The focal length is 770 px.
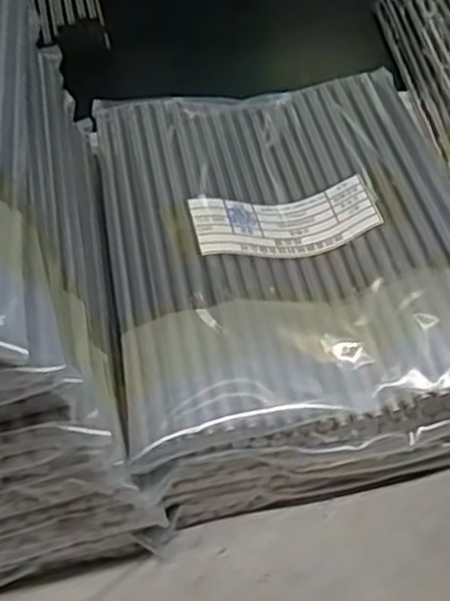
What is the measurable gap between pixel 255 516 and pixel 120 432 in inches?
3.31

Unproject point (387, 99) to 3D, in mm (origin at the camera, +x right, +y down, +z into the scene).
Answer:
(97, -120, 454)

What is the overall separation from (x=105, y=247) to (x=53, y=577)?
0.512 ft

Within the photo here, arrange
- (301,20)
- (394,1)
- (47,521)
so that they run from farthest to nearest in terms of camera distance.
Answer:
(301,20) → (394,1) → (47,521)

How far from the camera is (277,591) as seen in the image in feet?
1.109

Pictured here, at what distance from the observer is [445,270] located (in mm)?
361

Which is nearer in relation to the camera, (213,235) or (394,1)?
(213,235)

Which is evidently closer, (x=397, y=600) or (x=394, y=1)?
(x=397, y=600)

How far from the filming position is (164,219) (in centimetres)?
39.6

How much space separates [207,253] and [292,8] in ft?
1.927

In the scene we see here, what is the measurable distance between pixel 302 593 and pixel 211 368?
10.7 centimetres

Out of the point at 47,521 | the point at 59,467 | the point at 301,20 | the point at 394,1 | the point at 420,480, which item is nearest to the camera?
the point at 59,467

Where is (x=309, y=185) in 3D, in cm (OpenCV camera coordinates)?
(4.7, -6.3, 42.3)

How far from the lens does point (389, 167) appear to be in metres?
0.413

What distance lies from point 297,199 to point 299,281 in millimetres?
63

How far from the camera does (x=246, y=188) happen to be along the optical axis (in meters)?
0.422

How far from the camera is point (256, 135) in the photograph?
1.494 ft

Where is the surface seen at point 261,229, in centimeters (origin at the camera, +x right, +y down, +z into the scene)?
(1.9, -3.6, 39.2)

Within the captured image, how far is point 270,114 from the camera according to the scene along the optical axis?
469 millimetres

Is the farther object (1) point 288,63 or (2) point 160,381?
(1) point 288,63

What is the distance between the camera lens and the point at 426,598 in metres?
0.327

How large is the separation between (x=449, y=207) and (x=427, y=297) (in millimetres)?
66

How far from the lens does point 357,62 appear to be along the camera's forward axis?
0.876 meters
